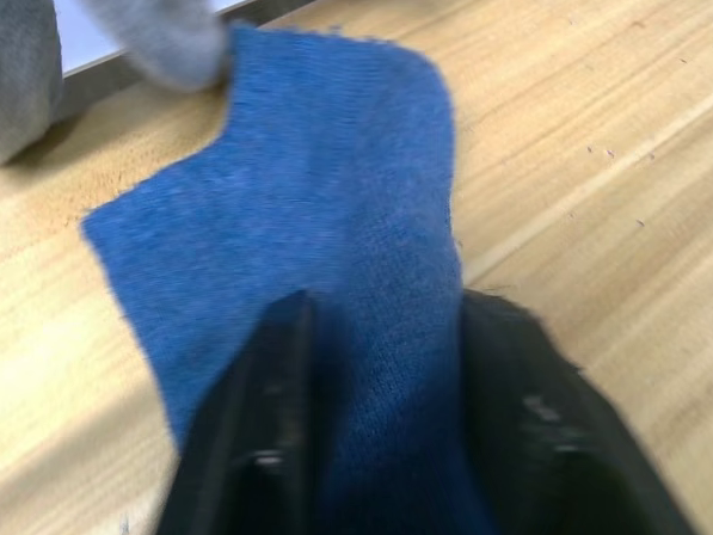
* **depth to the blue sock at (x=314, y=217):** 4.1 inches
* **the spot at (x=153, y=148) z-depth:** 5.0 inches
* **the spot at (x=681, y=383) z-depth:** 4.2 inches
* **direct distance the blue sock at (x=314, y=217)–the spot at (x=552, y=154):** 2.9 inches
